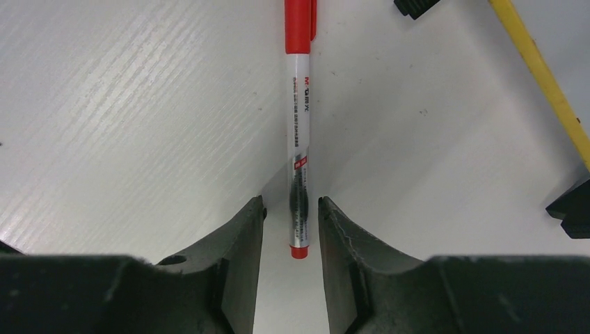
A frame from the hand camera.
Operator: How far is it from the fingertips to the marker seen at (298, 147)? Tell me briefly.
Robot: 28 millimetres in a straight line.
